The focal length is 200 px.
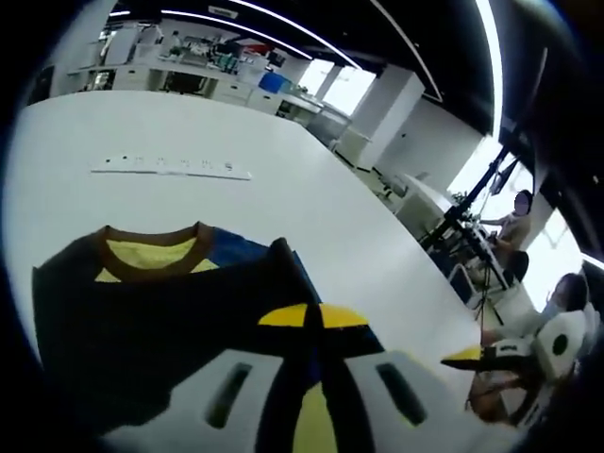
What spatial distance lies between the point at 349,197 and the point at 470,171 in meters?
4.604

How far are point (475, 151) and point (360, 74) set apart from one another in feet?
12.709

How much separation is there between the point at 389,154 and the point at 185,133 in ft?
16.853

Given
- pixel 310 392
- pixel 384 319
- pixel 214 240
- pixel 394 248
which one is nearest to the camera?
pixel 310 392

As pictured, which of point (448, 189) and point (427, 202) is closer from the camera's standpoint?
point (427, 202)

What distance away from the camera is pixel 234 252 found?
210 millimetres

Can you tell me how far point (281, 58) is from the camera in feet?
12.567

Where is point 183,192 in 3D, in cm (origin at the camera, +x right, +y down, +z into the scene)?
(-17.8, -4.0, 23.6)

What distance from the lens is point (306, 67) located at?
5.677m

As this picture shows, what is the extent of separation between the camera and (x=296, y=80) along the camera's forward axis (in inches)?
231.76

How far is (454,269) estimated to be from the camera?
1247 mm

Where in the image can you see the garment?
(142,310)

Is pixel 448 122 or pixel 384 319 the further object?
pixel 448 122

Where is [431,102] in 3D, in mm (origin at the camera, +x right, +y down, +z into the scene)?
(3117, -3073, 3723)

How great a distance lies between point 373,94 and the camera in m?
3.737

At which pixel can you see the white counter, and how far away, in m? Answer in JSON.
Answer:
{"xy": [236, 132], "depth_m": 0.482}

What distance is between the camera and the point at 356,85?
15.496 feet

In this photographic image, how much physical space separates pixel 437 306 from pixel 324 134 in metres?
2.424

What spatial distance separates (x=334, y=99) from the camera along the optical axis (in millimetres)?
5237
